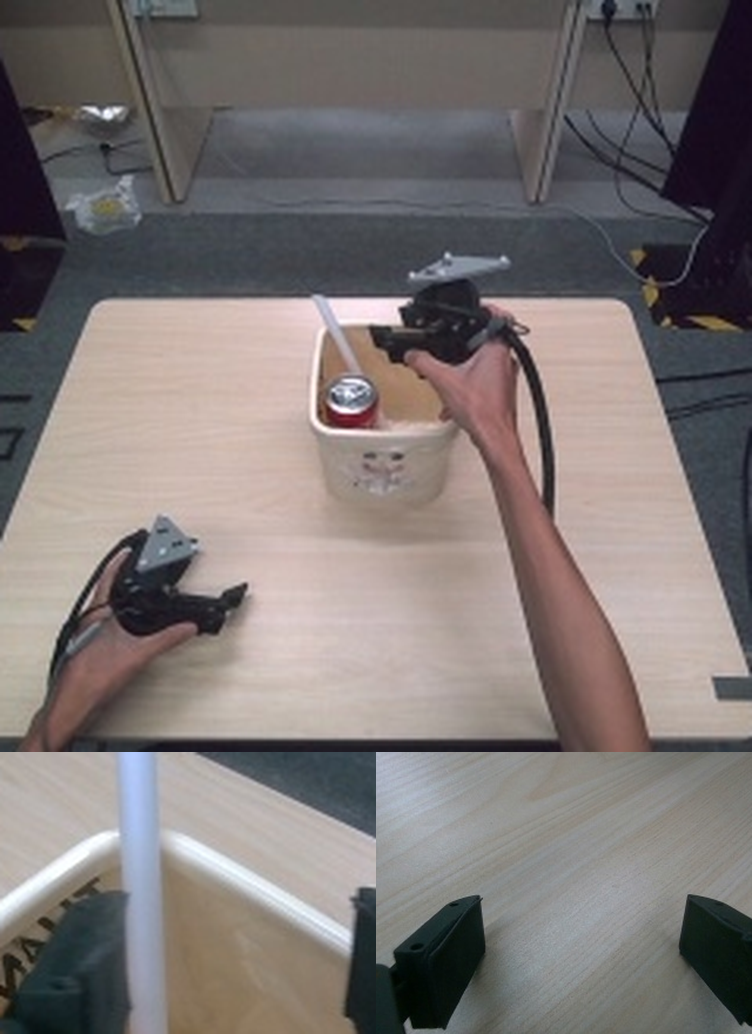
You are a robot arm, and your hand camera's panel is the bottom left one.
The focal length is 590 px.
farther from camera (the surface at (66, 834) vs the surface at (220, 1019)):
surface at (66, 834)
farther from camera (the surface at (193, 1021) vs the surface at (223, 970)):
surface at (193, 1021)
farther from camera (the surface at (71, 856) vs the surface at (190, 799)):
surface at (190, 799)
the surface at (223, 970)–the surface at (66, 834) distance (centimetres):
23.4
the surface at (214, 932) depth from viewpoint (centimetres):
19.4
